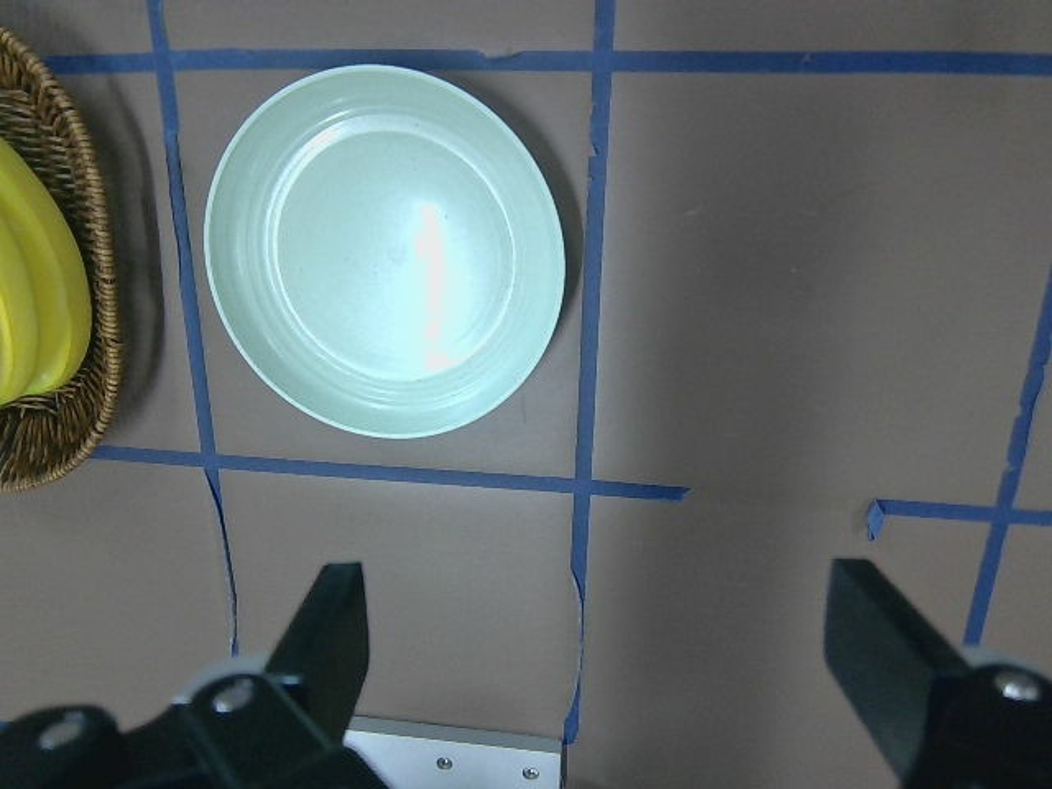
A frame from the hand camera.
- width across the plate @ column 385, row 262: 0.194 m
